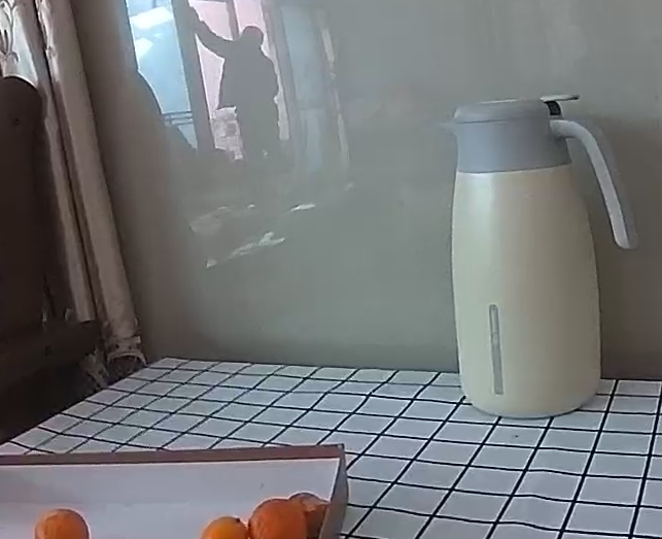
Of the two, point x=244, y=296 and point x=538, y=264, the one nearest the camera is point x=538, y=264.
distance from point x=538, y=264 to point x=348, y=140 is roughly 288 millimetres
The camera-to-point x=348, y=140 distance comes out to 831 millimetres.
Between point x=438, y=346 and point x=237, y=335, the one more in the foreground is point x=438, y=346.
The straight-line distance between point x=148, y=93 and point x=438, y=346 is 474 millimetres.
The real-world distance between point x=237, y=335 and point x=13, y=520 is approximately 440 millimetres.
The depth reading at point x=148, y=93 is 941 millimetres.
